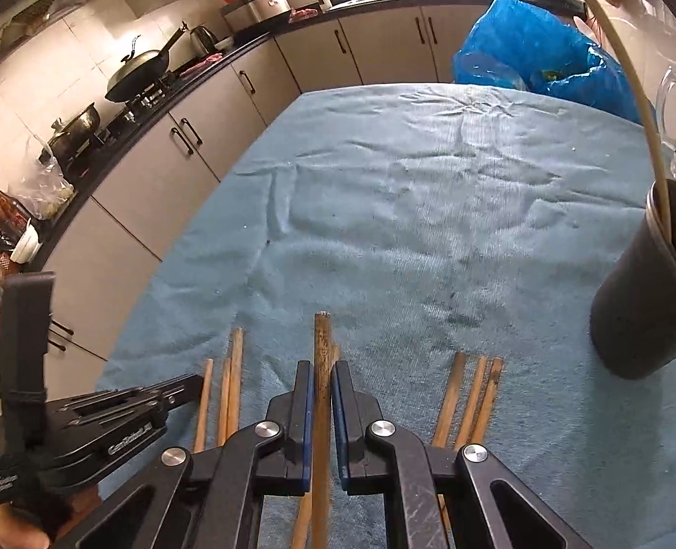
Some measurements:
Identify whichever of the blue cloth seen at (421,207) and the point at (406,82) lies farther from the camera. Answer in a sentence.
Of the blue cloth seen at (421,207) and the point at (406,82), the more distant from the viewpoint is the point at (406,82).
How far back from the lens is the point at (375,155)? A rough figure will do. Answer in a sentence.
The point at (375,155) sits 30 centimeters from the camera.
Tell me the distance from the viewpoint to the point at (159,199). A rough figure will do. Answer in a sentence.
The estimated depth of the point at (159,199) from the camera is 85 centimeters.
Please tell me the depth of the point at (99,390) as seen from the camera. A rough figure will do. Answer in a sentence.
Along the camera's viewing axis, the point at (99,390) is 23 centimeters out.
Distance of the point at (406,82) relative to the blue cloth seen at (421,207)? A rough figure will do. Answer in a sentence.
The Euclidean distance from the blue cloth seen at (421,207) to the point at (406,82) measures 128 centimeters.
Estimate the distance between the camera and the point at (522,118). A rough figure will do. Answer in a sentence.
Relative to the camera, the point at (522,118) sits at a depth of 28 centimeters.
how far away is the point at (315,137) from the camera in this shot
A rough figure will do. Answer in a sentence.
The distance from the camera to the point at (315,137) is 36 centimeters.
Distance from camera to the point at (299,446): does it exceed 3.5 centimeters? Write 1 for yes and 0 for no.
1
